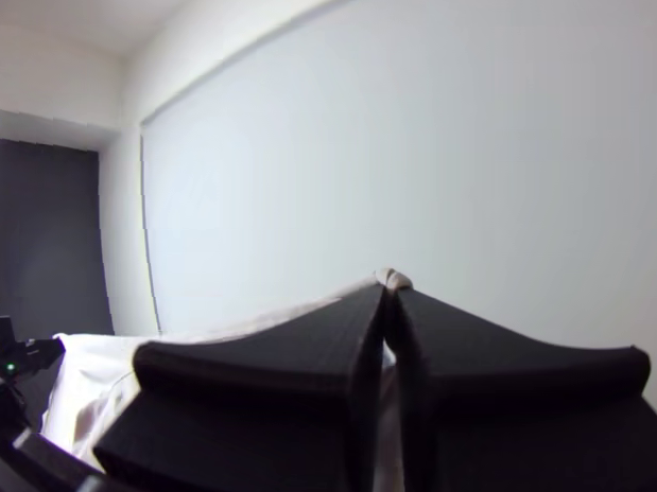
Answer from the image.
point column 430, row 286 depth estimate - 69 centimeters.
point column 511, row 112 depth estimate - 58 centimeters.
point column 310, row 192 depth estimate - 84 centimeters.
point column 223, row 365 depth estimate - 4 centimeters.
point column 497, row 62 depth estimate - 58 centimeters.
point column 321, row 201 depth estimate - 83 centimeters.
